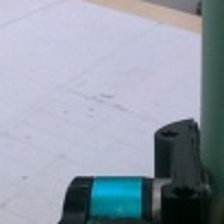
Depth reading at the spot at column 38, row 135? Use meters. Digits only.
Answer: 0.346
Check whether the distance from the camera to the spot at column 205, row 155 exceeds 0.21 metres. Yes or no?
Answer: No.
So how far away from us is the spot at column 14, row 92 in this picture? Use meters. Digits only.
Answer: 0.398
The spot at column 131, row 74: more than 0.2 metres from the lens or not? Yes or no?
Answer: Yes.
